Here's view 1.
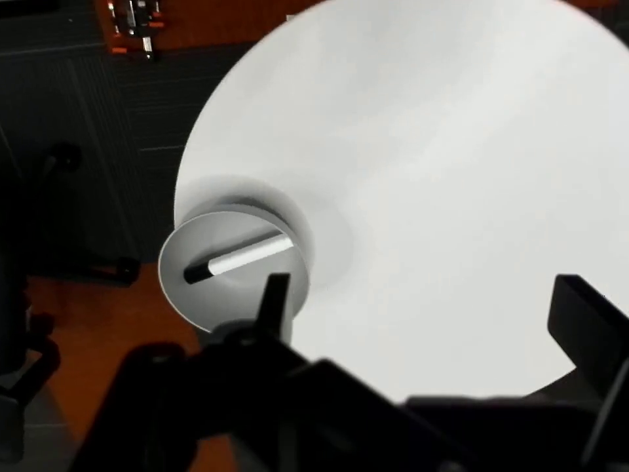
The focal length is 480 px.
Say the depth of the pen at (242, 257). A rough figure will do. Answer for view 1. 0.56 m
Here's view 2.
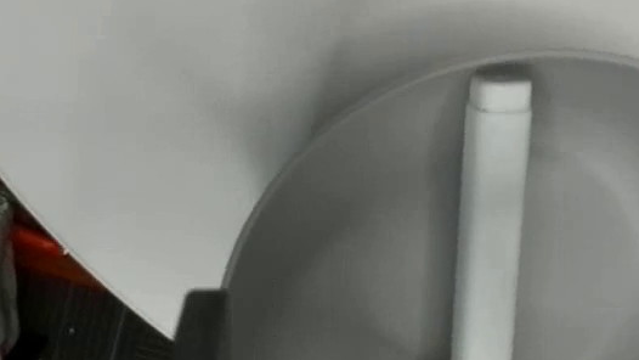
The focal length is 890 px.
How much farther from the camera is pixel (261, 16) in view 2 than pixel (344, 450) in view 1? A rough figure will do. 0.20 m
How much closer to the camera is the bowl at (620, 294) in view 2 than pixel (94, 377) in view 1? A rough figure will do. 1.53 m
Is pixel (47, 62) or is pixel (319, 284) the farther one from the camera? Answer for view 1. pixel (47, 62)
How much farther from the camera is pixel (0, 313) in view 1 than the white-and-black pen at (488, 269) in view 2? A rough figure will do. 0.81 m
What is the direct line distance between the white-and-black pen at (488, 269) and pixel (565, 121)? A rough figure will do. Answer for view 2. 0.05 m
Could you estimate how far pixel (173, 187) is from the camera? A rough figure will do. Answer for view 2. 0.30 m
